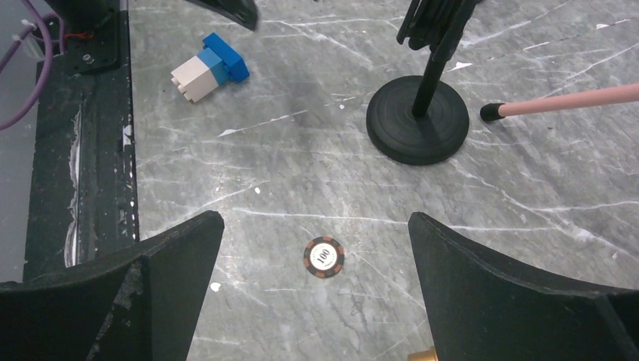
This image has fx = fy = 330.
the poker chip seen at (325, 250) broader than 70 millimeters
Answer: no
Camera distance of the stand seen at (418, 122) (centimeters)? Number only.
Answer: 35.9
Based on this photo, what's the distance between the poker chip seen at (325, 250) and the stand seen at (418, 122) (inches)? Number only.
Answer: 6.8
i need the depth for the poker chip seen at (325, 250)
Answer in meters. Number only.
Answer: 0.325
